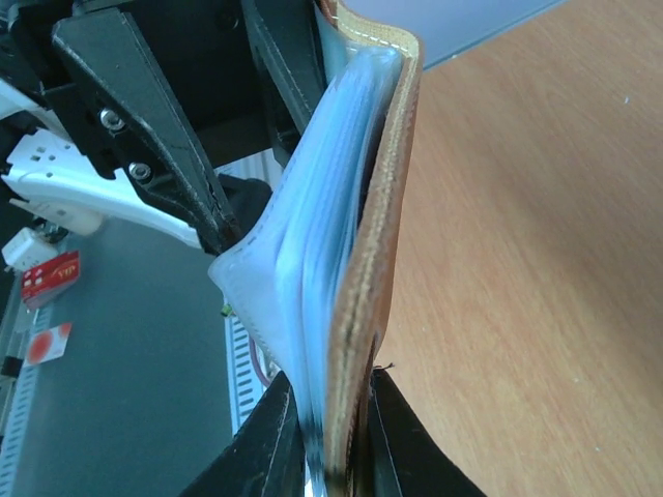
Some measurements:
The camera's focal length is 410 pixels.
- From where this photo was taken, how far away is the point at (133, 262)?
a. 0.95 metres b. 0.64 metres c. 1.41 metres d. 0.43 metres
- b. 0.64 metres
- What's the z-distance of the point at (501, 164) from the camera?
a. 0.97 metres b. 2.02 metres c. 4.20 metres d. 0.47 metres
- d. 0.47 metres
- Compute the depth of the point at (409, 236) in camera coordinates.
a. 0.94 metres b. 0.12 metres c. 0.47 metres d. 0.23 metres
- c. 0.47 metres
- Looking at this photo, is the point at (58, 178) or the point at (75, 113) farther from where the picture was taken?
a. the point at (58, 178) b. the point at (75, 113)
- a. the point at (58, 178)
